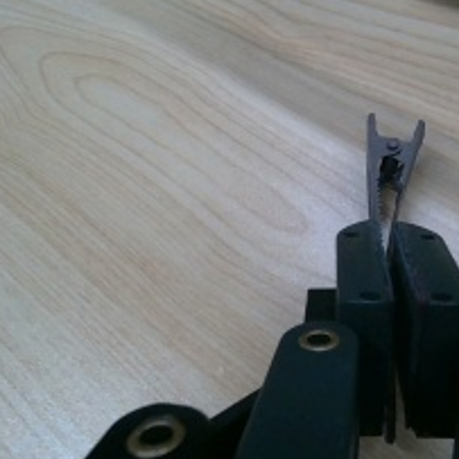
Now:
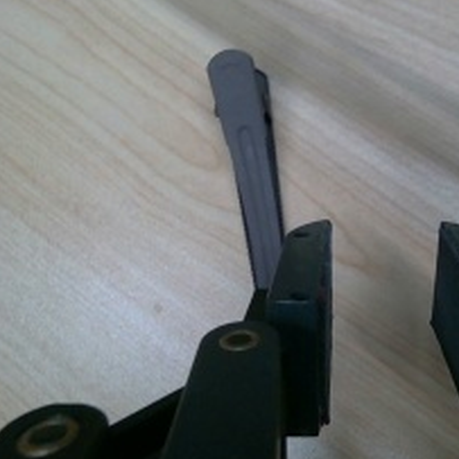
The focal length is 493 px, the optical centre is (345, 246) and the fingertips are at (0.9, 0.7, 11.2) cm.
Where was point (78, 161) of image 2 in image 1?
[153, 218]
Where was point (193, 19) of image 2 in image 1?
[286, 107]
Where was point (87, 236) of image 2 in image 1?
[150, 291]
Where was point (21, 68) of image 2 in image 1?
[113, 138]
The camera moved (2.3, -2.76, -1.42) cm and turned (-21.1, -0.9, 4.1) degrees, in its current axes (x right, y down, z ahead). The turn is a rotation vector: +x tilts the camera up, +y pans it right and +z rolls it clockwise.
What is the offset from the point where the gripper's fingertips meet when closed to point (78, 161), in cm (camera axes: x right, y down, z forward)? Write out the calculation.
In image 1: (153, 218)
Lens distortion: small
Corrected for the turn = (153, 218) rotated by (21.1, 0.9, -4.1) degrees = (137, 39)
Shift in y = 39 - 161 = -122 px
Pixels from centre = 39 - 246 = -207 px
Depth = (focal length · move down - pixels from centre · move ahead) / shift = (493 · (-2.76) - (-207) · (-1.42)) / (-122) = (-1360.68 - 293.94) / (-122) = -1654.62 / (-122) = 13.6 cm
Right of the camera = (x - centre x) · depth / focal length = (78 - 345) · 13.6 / 493 = -7.4 cm
Down from the camera = (y - centre y) · depth / focal length = (161 - 246) · 13.6 / 493 = -2.3 cm
Offset = (right, down, depth) - fingertips = (-7.4, -2.3, 13.6) - (0.9, 0.7, 11.2) = (-8.3, -3.0, 2.4) cm
Between the fingers? no
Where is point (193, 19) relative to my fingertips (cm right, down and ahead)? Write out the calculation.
In image 1: (286, 107)
Lens distortion: small
Corrected for the turn = (286, 107) rotated by (21.1, 0.9, -4.1) degrees = (264, -117)
Shift in y = -117 - 19 = -136 px
Pixels from centre = -117 - 246 = -363 px
Depth = (focal length · move down - pixels from centre · move ahead) / shift = (493 · (-2.76) - (-363) · (-1.42)) / (-136) = (-1360.68 - 515.46) / (-136) = -1876.14 / (-136) = 13.8 cm
Right of the camera = (x - centre x) · depth / focal length = (193 - 345) · 13.8 / 493 = -4.3 cm
Down from the camera = (y - centre y) · depth / focal length = (19 - 246) · 13.8 / 493 = -6.4 cm
Offset = (right, down, depth) - fingertips = (-4.3, -6.4, 13.8) - (0.9, 0.7, 11.2) = (-5.2, -7.1, 2.6) cm
Between the fingers? no
